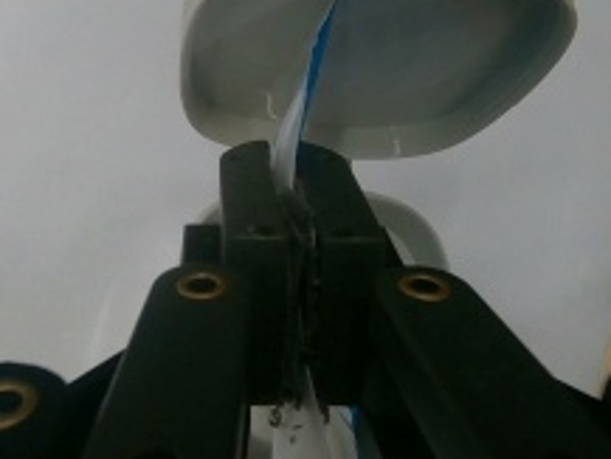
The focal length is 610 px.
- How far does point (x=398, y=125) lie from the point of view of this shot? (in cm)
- ~16.4 centimeters
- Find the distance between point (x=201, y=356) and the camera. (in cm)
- ~6.6 centimeters
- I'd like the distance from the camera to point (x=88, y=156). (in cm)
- ~25.8 centimeters
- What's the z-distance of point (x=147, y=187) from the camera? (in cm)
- ~26.1 centimeters
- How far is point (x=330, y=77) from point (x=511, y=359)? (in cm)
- ~8.3 centimeters
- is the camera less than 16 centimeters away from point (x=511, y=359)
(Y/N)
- Y
